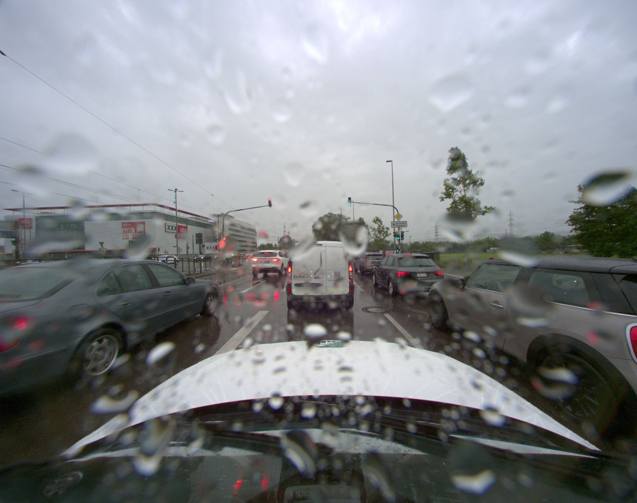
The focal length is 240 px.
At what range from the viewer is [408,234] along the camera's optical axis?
2296 centimetres

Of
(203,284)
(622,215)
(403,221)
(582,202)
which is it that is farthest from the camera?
(582,202)

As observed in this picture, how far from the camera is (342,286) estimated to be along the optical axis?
5.86 m

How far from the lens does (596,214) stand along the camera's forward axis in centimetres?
2896

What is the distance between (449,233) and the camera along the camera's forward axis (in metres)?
21.5

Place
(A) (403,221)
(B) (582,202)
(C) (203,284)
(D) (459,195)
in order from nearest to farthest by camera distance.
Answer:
(C) (203,284) → (D) (459,195) → (A) (403,221) → (B) (582,202)

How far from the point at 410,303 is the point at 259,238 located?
32.8 ft

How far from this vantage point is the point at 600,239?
91.4 ft

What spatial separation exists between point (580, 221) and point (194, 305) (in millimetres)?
43307

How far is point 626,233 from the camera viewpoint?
90.4 feet

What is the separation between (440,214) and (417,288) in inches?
670

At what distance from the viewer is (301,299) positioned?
5.81 meters

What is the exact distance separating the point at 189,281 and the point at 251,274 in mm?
9990

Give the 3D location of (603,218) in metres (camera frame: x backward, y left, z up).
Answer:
(-29.05, -34.16, 3.75)

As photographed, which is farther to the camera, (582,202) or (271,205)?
(582,202)

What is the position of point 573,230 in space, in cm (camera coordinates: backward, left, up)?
(-3068, -3230, 244)

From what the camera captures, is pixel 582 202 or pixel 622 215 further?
pixel 582 202

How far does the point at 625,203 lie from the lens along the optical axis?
2692 cm

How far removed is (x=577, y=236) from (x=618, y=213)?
14.4ft

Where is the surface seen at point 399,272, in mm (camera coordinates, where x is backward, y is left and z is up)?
(-7452, -2393, -685)

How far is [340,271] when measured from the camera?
593 centimetres

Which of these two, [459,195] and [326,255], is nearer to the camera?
[326,255]

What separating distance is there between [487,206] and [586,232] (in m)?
27.4
